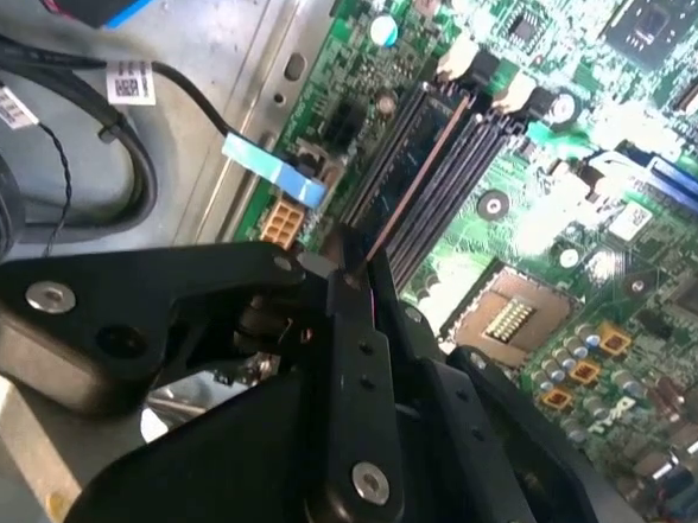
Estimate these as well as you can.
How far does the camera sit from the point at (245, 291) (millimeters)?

The camera is 97 mm from the point at (245, 291).

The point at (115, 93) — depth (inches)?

Estimated at 5.4 in.

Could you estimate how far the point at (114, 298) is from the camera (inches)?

Estimated at 2.9 in.

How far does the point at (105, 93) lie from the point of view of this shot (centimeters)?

Looks like 15.8 cm.

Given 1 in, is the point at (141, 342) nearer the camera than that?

No.

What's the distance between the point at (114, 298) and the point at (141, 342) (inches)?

Close to 0.4 in.

